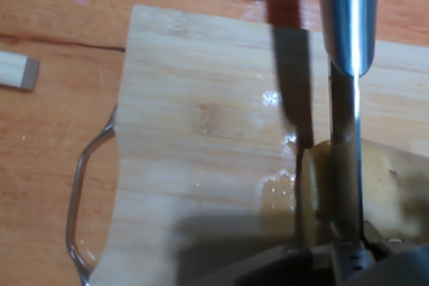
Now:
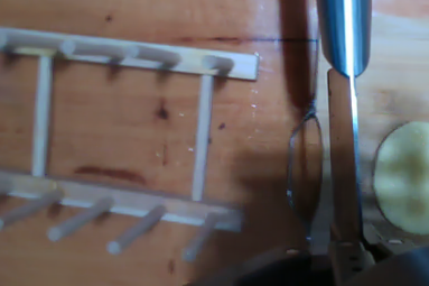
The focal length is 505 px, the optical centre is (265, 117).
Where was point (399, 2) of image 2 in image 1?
[221, 14]
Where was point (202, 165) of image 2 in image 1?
out of view
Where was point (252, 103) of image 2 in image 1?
[24, 121]
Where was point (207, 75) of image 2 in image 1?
out of view
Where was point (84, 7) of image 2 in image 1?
out of view
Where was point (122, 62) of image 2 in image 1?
out of view
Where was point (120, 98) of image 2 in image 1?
out of view
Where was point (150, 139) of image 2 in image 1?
out of view
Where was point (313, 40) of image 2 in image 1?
[112, 48]
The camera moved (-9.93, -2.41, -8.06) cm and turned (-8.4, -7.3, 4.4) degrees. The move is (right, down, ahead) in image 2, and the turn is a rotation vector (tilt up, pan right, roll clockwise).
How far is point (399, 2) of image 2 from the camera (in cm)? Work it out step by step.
Same point in image 1: (221, 14)
Lens distortion: small
Corrected for the turn = (221, 14) rotated by (8.4, 7.3, -4.4) degrees = (274, -64)
Shift in x = 274 - 399 = -125 px
Pixels from centre = 274 - 265 = 9 px
Depth = (focal length · move right - pixels from centre · move ahead) / shift = (505 · (-9.93) - 9 · (-8.06)) / (-125) = (-5014.65 - (-72.54)) / (-125) = -4942.11 / (-125) = 39.5 cm
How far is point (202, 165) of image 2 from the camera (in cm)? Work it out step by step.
Same point in image 1: out of view, so can't triangulate
Estimated depth ≈ 41.3 cm
